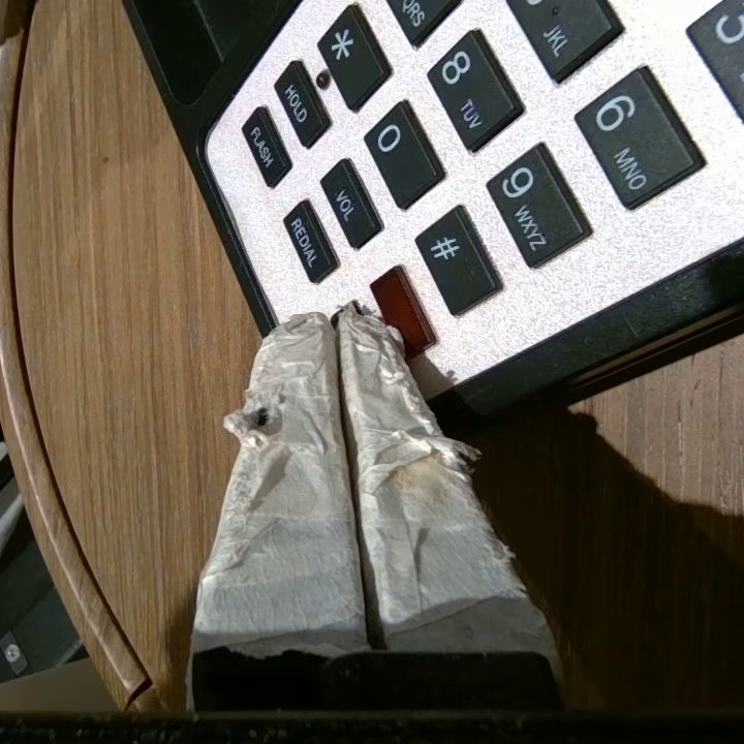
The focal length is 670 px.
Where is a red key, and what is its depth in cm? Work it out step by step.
Location: (403, 311)
Opposite edges: (384, 275), (422, 353)
Size in pixels = sqrt((422 - 384)**2 + (353 - 275)**2) = 87 px
True size ~ 1.5 cm
Depth = focal length * true size / size in pixels = 670 * 1.5 / 87 = 11.6 cm
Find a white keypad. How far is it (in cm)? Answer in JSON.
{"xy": [521, 124], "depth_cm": 9.4}
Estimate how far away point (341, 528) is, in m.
0.080
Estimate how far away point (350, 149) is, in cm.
11.8
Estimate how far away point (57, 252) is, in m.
0.264
